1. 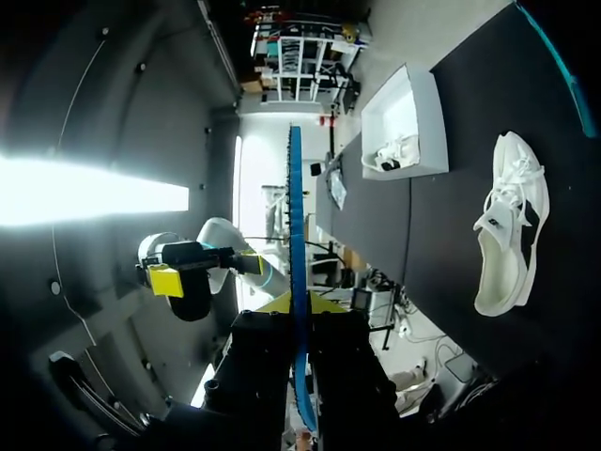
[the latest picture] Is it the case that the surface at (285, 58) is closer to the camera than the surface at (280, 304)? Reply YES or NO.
NO

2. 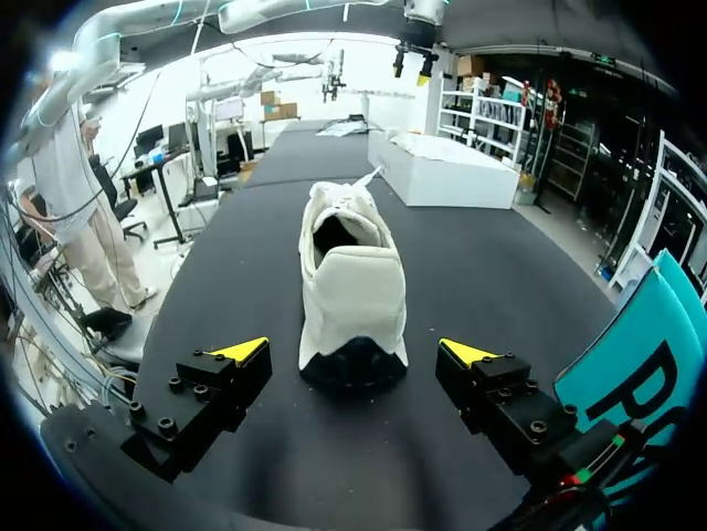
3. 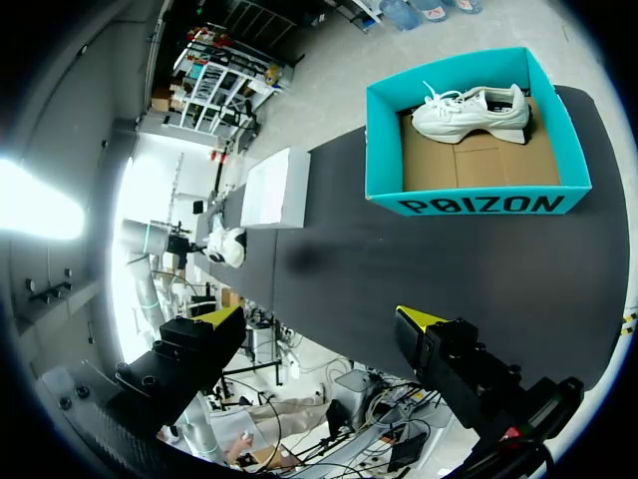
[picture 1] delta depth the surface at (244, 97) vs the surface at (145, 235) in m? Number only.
2.11

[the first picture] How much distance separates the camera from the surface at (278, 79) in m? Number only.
3.40

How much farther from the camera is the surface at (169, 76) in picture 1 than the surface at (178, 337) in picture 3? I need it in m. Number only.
2.04

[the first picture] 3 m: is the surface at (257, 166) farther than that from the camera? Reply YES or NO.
YES

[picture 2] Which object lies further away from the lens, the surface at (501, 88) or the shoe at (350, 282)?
surface at (501, 88)

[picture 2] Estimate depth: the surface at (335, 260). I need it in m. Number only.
0.12

